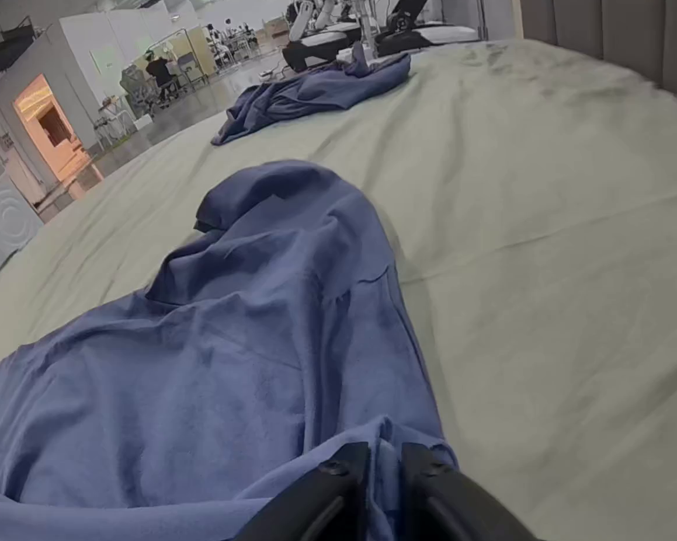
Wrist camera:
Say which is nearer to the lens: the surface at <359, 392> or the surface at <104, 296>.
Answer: the surface at <359, 392>
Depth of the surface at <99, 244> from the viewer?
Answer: 429 mm
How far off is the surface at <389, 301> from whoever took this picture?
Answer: 182 mm
